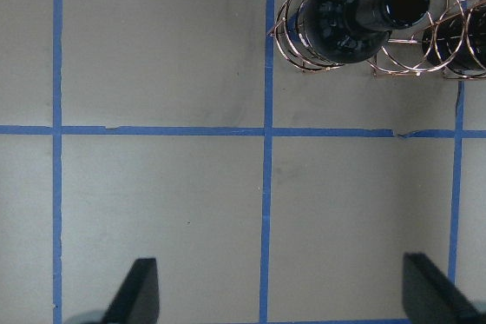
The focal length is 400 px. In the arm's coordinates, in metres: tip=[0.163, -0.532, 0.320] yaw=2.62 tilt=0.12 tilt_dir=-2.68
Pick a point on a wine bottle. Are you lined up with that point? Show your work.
Wine bottle: pixel (348, 17)
Where the gripper would land: (241, 166)
Error right in the image ≈ 0.071 m
Error up in the image ≈ 0.128 m
Image right, in the arm's axes = (cos(yaw), sin(yaw)) = (cos(2.62), sin(2.62)) = (-0.867, 0.498)
Image up, in the arm's axes = (-sin(yaw), cos(yaw)) = (-0.498, -0.867)
Move = error right × image right + error up × image up = 0.071 × (-0.867, 0.498) + 0.128 × (-0.498, -0.867) = (-0.125, -0.076) m
Target = tip + move = (0.163, -0.532) + (-0.125, -0.076) = (0.038, -0.608) m
Distance to move = √((-0.125)² + (-0.076)²) = 0.146 m
Lined up (within 0.02 m)? 0.146 ≥ 0.02, so no
